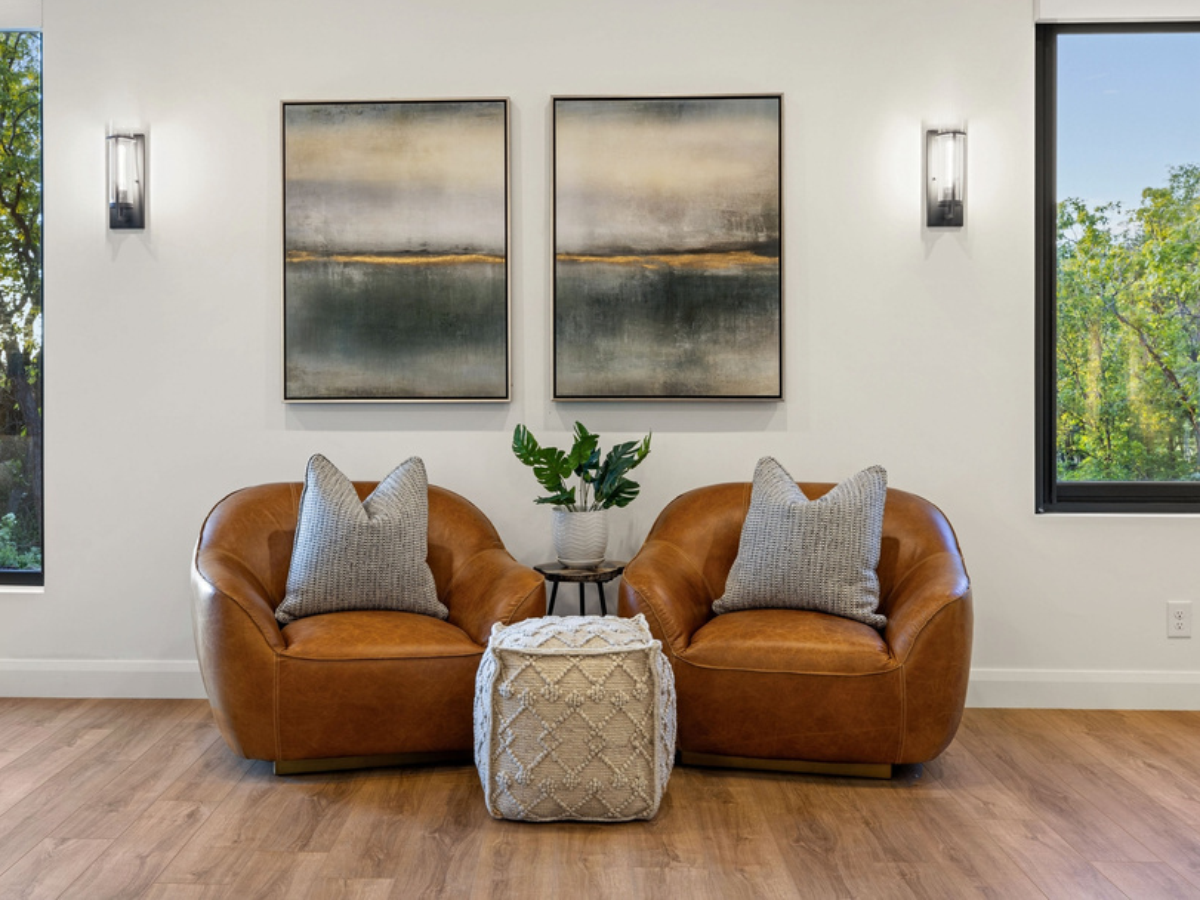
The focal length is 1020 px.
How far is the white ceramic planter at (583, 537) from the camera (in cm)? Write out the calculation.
Endpoints: (579, 511), (579, 567)
Actual span ~ 18.5 cm
Span in pixels = 567 - 511 = 56 px
Distance from the camera = focal length * actual span / span in pixels = 1020 * 18.5 / 56 = 337.0 cm
